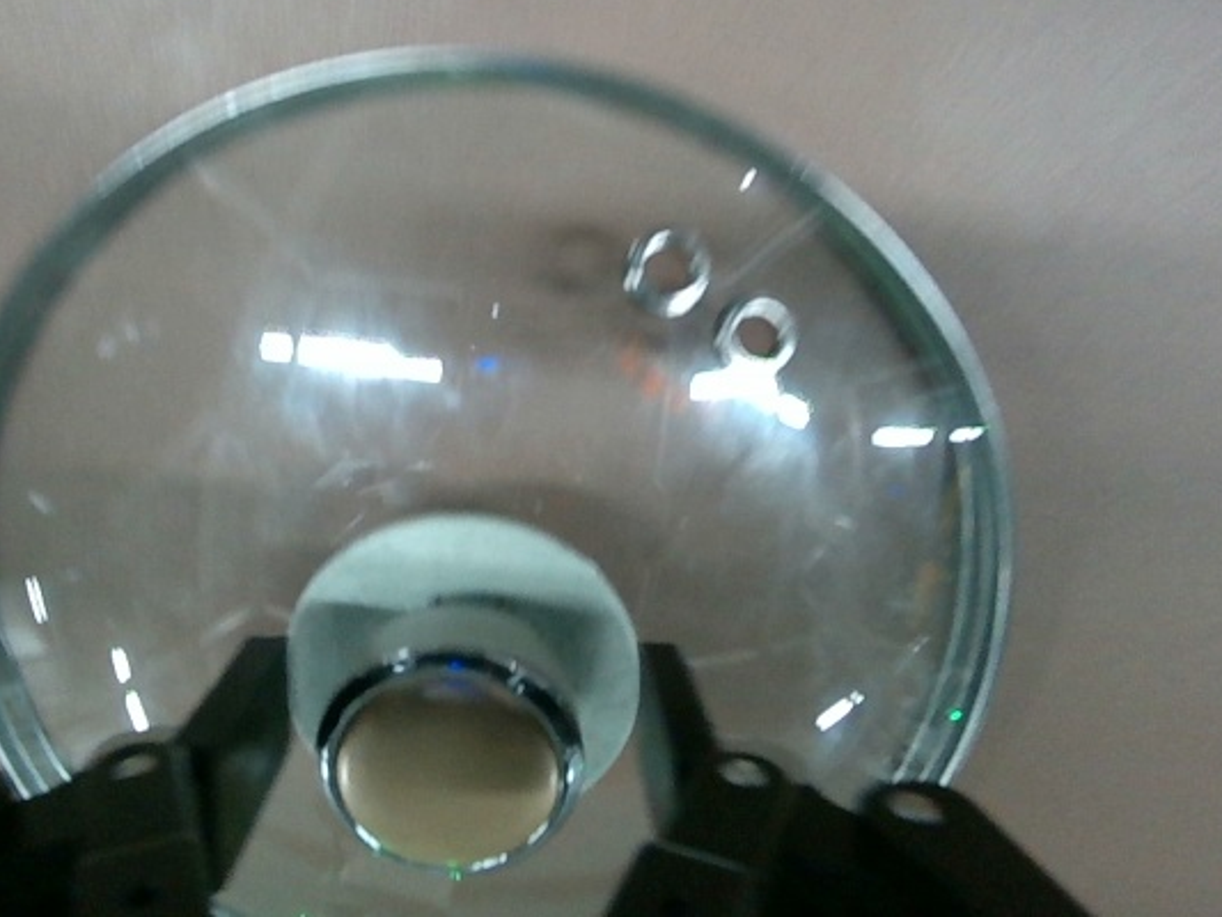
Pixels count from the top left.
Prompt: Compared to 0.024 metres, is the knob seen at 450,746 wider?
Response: Yep.

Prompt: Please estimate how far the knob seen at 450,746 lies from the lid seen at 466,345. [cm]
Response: 8 centimetres.

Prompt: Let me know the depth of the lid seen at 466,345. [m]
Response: 0.19 metres.

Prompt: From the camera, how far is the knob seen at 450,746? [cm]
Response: 14 centimetres.

